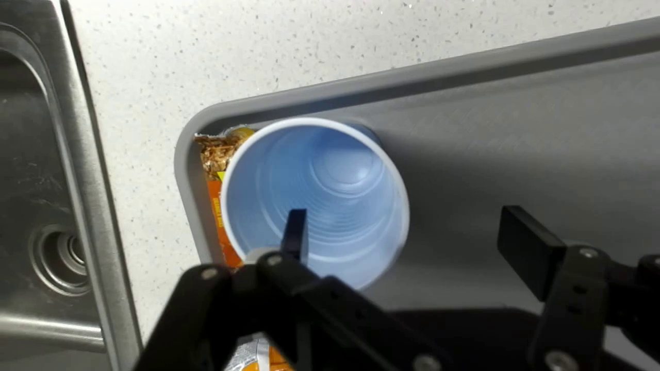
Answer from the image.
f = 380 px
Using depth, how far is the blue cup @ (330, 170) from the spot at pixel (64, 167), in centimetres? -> 23.7 centimeters
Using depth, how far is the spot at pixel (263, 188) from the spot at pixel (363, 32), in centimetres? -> 12.9 centimeters
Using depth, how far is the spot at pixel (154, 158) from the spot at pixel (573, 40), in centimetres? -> 31.5 centimeters
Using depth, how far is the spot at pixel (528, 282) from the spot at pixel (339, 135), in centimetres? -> 16.5 centimeters
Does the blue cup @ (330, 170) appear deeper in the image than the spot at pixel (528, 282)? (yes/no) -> yes
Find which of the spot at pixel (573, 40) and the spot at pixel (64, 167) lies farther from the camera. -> the spot at pixel (64, 167)
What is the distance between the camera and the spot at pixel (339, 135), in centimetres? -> 27.2 centimeters
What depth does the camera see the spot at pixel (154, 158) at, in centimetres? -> 31.5 centimeters
